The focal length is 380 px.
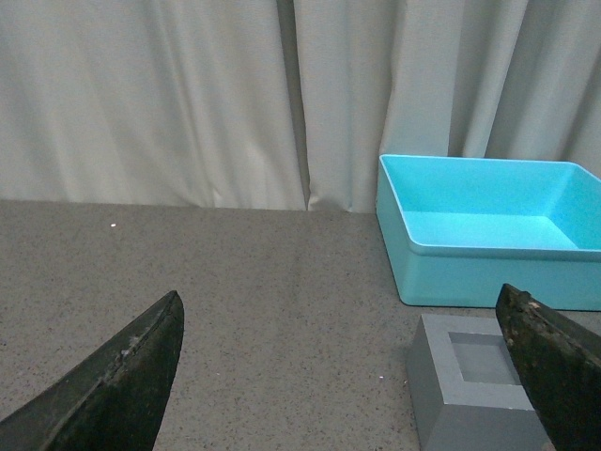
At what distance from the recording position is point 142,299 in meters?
0.47

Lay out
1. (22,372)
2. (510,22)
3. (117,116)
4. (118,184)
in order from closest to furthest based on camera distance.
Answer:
(22,372)
(510,22)
(117,116)
(118,184)

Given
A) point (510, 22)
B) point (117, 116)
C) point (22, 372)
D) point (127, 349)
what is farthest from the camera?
point (117, 116)

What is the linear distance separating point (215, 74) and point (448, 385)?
1.633 feet

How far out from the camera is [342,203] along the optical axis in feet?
2.11

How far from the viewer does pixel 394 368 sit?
1.294 ft

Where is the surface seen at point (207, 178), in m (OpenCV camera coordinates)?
(-0.159, -0.090, 0.644)

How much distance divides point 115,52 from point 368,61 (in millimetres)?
357

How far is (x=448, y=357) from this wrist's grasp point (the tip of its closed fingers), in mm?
257

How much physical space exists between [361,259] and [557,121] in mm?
385

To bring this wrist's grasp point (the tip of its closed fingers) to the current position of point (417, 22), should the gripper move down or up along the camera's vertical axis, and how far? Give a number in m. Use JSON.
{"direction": "up", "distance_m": 0.290}

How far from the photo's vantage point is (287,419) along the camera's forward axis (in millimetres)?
346

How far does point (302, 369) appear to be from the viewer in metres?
0.39

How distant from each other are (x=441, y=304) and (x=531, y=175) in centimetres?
31.7

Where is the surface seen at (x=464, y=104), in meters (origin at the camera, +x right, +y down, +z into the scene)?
(0.254, -0.195, 0.574)

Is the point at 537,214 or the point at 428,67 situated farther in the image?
the point at 537,214

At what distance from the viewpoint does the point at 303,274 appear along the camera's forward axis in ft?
1.70

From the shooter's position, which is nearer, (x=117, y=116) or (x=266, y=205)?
(x=117, y=116)

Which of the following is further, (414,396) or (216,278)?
(216,278)

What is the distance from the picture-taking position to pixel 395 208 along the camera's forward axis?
486 mm

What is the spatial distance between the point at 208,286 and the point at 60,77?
1.265 feet

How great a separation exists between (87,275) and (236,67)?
359 millimetres

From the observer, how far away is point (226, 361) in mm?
397

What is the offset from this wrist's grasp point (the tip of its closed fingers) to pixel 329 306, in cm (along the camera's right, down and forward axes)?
(2.6, 7.6, 36.6)

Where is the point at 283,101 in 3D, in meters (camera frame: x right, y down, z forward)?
(-0.024, -0.191, 0.554)

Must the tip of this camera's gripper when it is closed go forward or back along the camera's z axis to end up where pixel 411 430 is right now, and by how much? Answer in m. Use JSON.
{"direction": "forward", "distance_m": 0.238}

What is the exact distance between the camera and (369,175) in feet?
2.07
